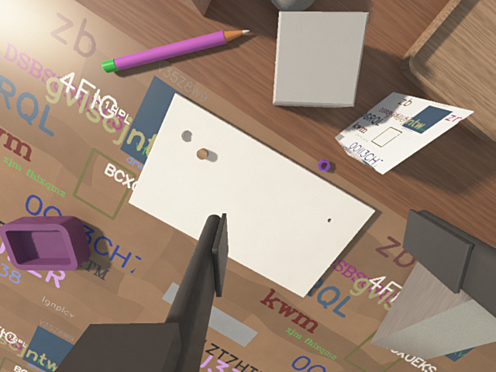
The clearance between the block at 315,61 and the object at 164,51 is 2.3 cm.
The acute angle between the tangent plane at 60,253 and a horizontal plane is 1 deg.
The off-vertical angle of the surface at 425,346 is 64 deg.
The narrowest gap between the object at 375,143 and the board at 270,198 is 3.1 cm.
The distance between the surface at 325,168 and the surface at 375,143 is 5.4 cm.
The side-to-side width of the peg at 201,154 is 1.0 cm.
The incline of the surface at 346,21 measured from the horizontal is 0 deg.
